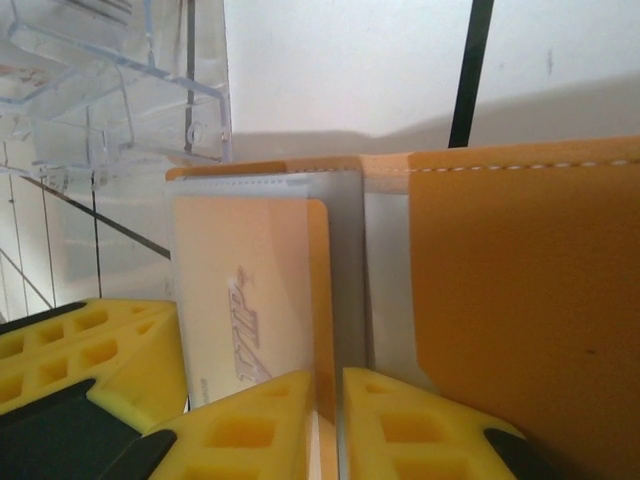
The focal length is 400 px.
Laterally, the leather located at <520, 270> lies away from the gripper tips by 1.2 inches to the right.
